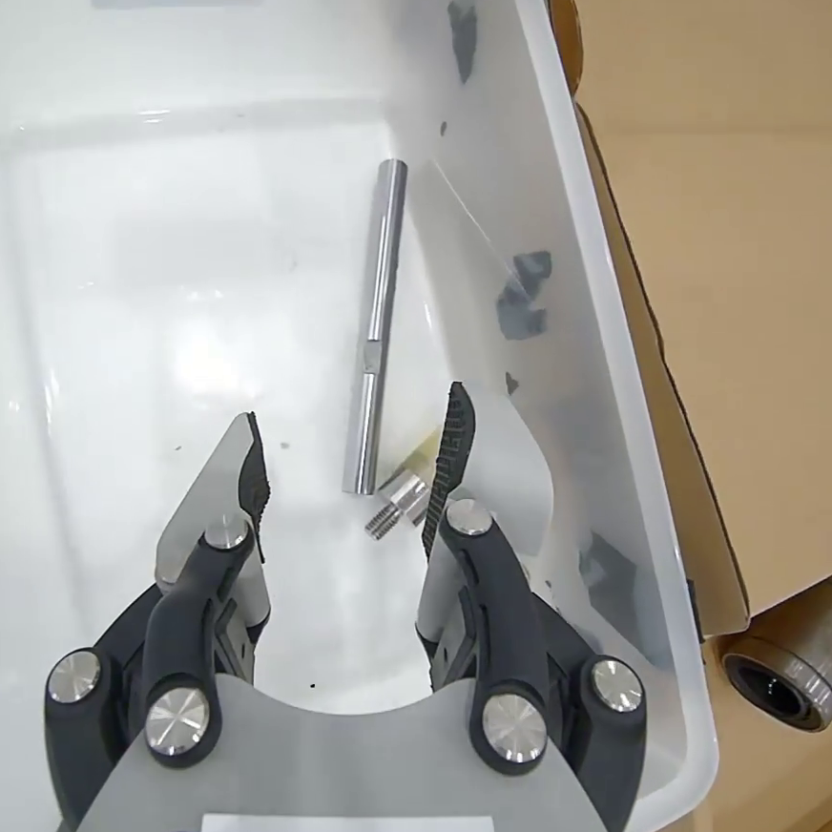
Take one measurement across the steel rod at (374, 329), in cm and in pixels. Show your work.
True size ~ 15.5 cm
Edge pixels: (358, 494), (392, 158)
Apparent size = sqrt((392 - 358)**2 + (494 - 158)**2) = 338 px
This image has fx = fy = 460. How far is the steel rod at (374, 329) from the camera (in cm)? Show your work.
Distance = focal length * true size / apparent size = 460 * 15.5 / 338 = 21.1 cm
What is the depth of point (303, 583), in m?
0.20
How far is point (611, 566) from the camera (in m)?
0.14
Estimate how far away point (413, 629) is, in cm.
20.5
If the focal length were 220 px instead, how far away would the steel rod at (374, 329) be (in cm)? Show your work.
Distance = focal length * true size / apparent size = 220 * 15.5 / 338 = 10.1 cm
